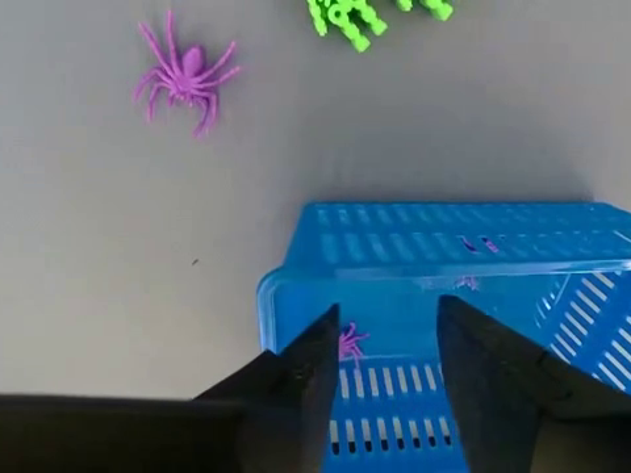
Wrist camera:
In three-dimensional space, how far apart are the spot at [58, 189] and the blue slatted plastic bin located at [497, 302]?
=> Roughly 185 millimeters
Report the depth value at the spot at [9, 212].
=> Roughly 152 millimeters
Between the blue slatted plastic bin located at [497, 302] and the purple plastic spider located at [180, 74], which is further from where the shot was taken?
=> The blue slatted plastic bin
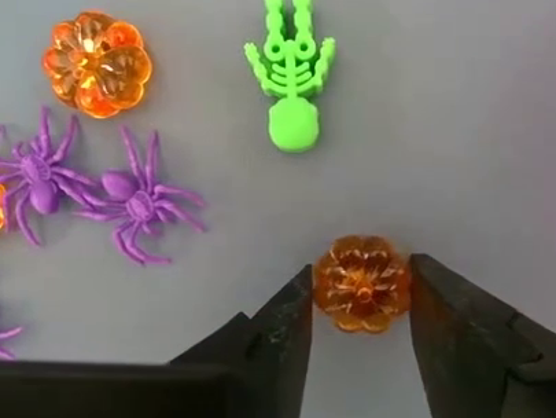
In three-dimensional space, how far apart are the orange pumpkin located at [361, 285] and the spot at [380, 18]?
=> Roughly 62 millimeters
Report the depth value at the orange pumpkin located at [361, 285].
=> Roughly 99 millimeters
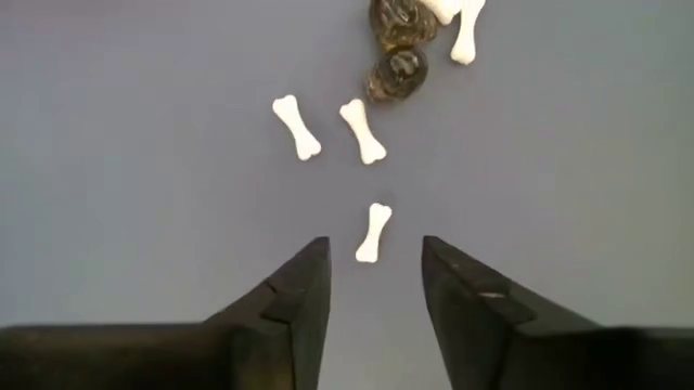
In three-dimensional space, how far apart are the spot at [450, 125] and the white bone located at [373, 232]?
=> Roughly 52 millimeters
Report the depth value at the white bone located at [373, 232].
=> Roughly 145 millimeters
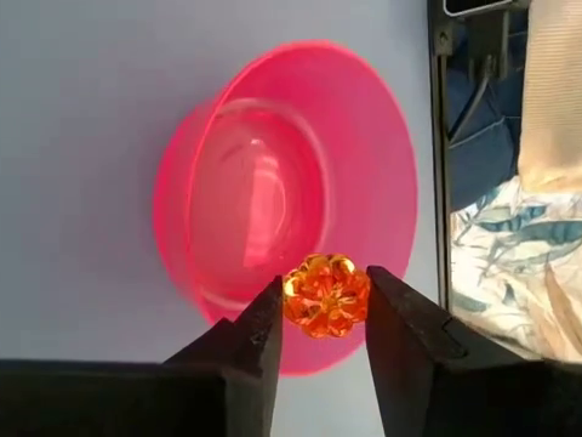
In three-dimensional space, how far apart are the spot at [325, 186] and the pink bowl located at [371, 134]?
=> Roughly 35 millimeters
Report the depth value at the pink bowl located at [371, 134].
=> Roughly 168 millimeters
